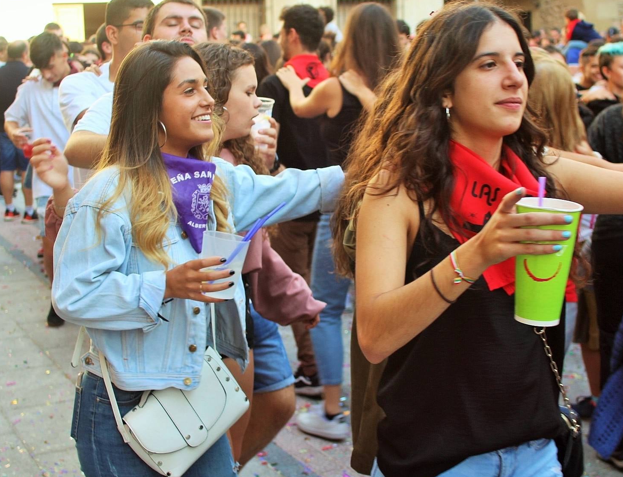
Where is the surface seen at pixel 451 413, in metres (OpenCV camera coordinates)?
(0.34, 0.42, 1.95)

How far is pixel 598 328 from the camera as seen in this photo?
4.41 m

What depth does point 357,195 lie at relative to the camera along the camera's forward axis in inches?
83.8

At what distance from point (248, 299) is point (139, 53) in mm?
1044

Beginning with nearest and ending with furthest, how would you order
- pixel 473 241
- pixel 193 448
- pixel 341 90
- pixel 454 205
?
1. pixel 473 241
2. pixel 454 205
3. pixel 193 448
4. pixel 341 90

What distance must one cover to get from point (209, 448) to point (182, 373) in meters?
0.31

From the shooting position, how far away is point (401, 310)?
70.2 inches

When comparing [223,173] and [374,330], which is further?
[223,173]

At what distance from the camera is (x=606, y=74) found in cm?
542

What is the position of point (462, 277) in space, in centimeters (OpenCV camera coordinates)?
(32, 8, 169)

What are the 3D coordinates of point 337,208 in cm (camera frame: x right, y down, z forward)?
(8, -9, 254)

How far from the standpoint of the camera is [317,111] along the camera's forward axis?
14.9ft

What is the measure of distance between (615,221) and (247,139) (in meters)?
1.99

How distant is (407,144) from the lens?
6.63ft

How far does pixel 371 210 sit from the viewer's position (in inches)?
76.7

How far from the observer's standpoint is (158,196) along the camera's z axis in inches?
89.2

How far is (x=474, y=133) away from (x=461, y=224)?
27 cm

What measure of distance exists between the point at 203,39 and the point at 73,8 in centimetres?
1904

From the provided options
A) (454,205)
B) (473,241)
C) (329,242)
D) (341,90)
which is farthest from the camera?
(341,90)

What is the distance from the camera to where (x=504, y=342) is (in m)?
1.93

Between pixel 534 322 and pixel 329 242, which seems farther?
pixel 329 242

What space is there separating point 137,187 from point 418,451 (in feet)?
3.41

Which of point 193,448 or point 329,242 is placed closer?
point 193,448
